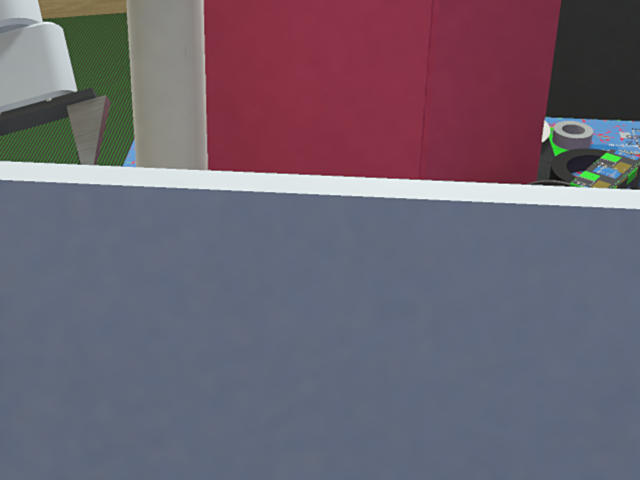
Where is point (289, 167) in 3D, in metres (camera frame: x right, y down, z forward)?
(-0.034, -0.080, 1.272)

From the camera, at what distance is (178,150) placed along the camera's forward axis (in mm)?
1032

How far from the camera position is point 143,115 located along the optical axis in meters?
1.02

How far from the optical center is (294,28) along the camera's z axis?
3.884ft

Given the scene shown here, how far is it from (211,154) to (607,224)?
31.75 inches

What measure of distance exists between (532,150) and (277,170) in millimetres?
305

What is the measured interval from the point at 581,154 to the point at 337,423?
926 mm

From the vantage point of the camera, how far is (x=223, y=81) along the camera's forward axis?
4.207ft

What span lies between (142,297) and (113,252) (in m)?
0.03

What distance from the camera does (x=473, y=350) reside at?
640mm

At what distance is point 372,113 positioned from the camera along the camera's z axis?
1.17m

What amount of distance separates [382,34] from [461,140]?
0.498 ft

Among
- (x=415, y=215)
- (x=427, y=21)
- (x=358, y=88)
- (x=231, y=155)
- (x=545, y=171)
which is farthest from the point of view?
(x=545, y=171)

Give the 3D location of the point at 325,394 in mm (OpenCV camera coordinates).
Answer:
(3, 89, 662)

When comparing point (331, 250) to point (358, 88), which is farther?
point (358, 88)

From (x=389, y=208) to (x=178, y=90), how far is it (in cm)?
45.4

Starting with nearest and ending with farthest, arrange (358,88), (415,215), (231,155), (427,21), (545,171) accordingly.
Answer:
(415,215) → (427,21) → (358,88) → (231,155) → (545,171)

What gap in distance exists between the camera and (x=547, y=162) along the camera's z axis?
1540mm

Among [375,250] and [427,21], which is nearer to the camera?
[375,250]

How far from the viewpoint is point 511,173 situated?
4.348 feet

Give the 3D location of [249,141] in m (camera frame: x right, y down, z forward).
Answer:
(-0.079, -0.111, 1.296)

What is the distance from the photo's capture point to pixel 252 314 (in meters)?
0.64

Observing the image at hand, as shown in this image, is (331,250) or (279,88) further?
(279,88)
